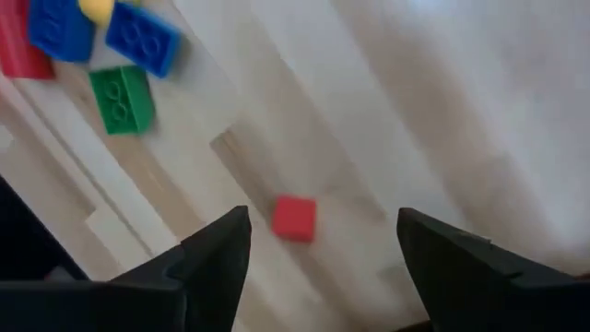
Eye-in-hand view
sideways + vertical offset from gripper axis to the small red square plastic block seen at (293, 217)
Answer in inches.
In gripper coordinates, pointing the fingers straight at the small red square plastic block seen at (293, 217) calls for a shift of 0.6 inches left and 2.3 inches down.

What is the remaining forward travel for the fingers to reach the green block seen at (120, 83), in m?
Measured along the approach axis, the fingertips are short of the green block seen at (120, 83) by 0.126 metres.

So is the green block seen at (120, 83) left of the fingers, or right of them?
Relative to my fingers, the green block seen at (120, 83) is on my left.

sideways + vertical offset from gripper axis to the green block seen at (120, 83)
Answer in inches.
To line the gripper up with the green block seen at (120, 83) in its own frame, it should move 5.5 inches left and 1.5 inches up.

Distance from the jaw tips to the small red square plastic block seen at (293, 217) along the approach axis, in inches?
Depth-wise, along the approach, the small red square plastic block seen at (293, 217) lies in front of the fingers by 4.1 inches.

